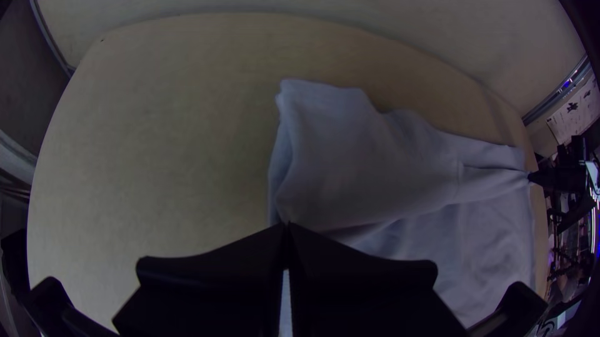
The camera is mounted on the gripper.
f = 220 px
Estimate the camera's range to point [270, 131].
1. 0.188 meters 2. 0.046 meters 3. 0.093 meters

1. 0.188 meters

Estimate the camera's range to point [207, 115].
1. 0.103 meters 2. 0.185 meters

2. 0.185 meters

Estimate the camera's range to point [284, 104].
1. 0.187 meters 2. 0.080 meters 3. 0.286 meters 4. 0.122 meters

1. 0.187 meters

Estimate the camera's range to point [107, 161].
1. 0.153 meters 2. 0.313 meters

1. 0.153 meters

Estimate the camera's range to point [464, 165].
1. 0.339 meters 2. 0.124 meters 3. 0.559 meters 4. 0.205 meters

4. 0.205 meters

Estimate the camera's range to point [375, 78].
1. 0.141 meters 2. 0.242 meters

2. 0.242 meters

